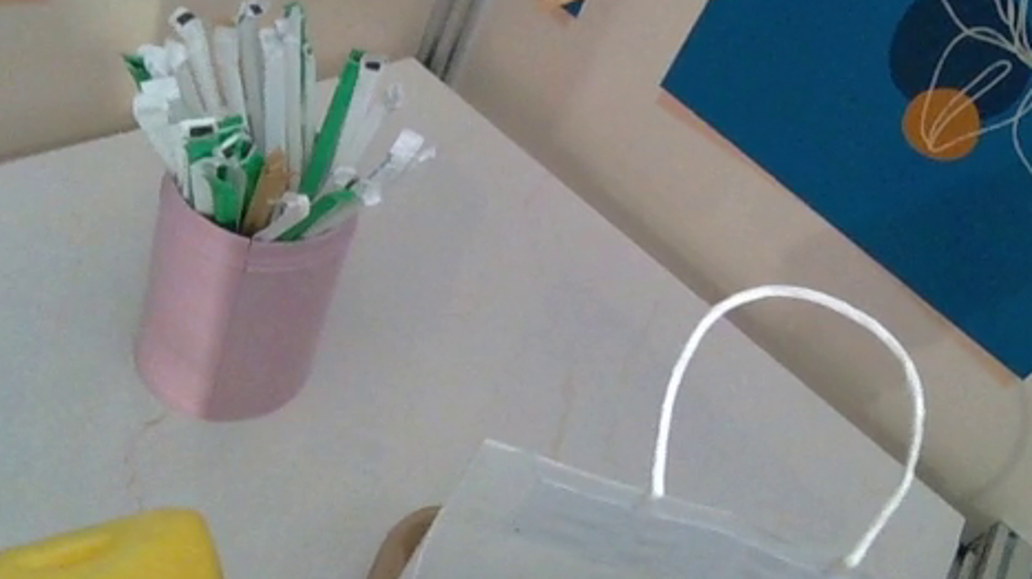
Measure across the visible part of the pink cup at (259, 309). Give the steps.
Real span ≈ 9.6 cm
Edges: (146, 291), (322, 320)
Span in the image = sqrt((322 - 146)^2 + (320 - 291)^2) = 178 px
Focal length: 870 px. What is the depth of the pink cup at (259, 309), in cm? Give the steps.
Depth = focal length * real span / span in the image = 870 * 9.6 / 178 = 46.9 cm
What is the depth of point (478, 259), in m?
0.733
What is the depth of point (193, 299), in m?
0.465
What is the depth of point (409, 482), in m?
0.555
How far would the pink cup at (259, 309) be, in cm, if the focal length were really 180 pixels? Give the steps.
Depth = focal length * real span / span in the image = 180 * 9.6 / 178 = 9.7 cm
